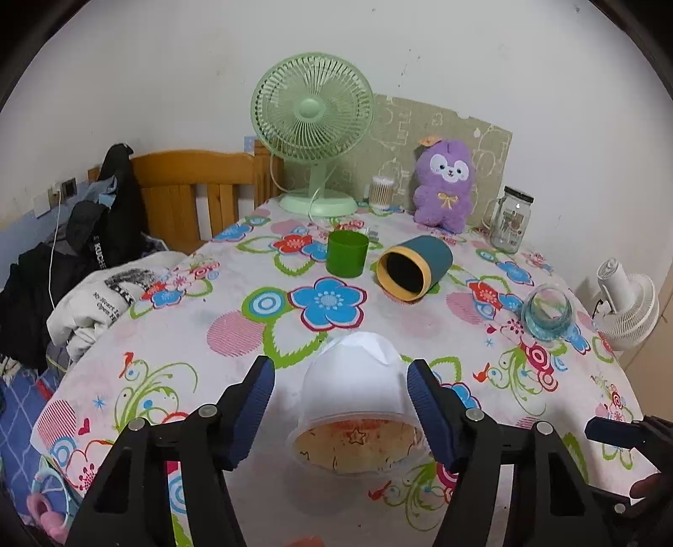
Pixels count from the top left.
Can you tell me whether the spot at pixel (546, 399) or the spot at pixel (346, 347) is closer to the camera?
It's the spot at pixel (346, 347).
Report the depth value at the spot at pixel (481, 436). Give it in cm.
It's 6.1 cm away.
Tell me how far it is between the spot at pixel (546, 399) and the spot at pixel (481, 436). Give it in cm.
About 21.9 cm, straight-line.
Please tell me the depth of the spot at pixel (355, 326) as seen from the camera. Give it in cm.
Estimated at 25.6 cm.
